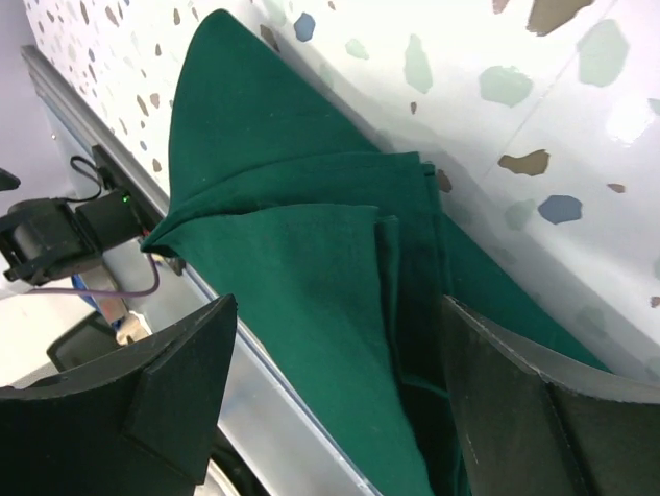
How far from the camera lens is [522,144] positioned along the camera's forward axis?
15.2cm

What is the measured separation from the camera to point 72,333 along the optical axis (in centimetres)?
220.3

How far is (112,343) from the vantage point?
2282 mm

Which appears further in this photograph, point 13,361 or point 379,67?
point 13,361

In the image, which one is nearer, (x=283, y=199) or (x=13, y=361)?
(x=283, y=199)

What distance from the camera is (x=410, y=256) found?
0.159 m

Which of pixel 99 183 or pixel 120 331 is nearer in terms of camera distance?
pixel 99 183

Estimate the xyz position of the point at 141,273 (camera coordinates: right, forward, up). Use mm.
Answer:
(-321, 702, -43)

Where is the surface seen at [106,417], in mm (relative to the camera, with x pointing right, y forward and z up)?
(-37, 67, -28)

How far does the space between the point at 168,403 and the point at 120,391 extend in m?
0.021

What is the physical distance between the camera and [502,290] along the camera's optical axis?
173 millimetres

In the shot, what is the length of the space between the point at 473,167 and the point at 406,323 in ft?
0.233

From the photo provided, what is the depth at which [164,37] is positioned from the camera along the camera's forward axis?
302mm

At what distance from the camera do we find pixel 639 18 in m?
0.112

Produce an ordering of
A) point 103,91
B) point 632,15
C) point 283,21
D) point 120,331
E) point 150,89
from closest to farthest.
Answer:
point 632,15 → point 283,21 → point 150,89 → point 103,91 → point 120,331

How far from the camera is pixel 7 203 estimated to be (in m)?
0.727

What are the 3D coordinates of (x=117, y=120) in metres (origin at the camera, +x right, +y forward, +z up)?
(-0.235, 0.458, 0.141)

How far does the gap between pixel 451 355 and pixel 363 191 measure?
0.245ft

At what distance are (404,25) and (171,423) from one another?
161 mm

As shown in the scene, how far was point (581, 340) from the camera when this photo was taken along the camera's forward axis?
0.170m

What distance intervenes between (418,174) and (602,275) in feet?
0.261

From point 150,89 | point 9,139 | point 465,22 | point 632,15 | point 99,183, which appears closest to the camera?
point 632,15

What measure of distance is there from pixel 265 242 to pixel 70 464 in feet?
0.374
